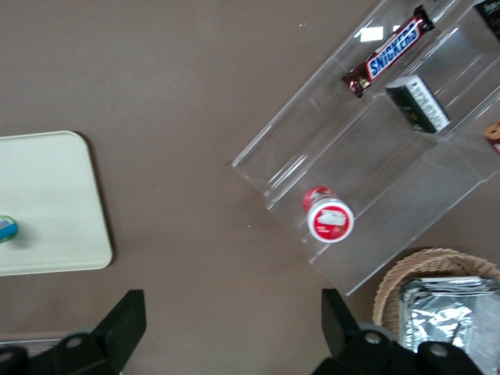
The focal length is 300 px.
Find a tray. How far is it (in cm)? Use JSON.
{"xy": [55, 226], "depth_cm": 57.2}
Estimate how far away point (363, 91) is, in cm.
45.1
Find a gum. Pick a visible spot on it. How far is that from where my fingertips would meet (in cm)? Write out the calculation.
Where the fingertips would meet: pixel (234, 291), depth: about 15.5 cm
Gum: pixel (6, 229), depth: about 55.2 cm
Ahead = object depth - fingertip depth = 55.2 - 15.5 = 39.7 cm
Right of the fingertips: about -44.8 cm
Down from the fingertips: about 2.3 cm
Straight-line distance = sqrt(ahead^2 + right^2 + down^2) = sqrt(39.7^2 + (-44.8)^2 + 2.3^2) = 59.9 cm
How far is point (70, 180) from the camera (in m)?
0.55
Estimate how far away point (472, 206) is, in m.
0.53
